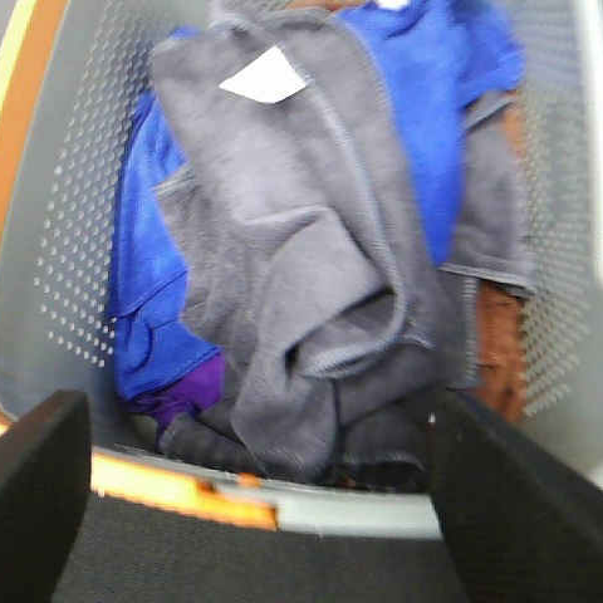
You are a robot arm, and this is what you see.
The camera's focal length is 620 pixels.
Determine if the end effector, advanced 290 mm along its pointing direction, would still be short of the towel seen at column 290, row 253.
No.

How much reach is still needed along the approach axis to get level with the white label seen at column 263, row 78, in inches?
Still 8.7 in.

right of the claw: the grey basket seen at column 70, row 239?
No.

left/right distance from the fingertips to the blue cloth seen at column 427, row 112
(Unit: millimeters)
For the blue cloth seen at column 427, row 112: 107 mm to the right.

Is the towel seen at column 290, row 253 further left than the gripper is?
No.

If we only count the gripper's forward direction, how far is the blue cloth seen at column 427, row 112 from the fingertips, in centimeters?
Around 29.5 cm to go.

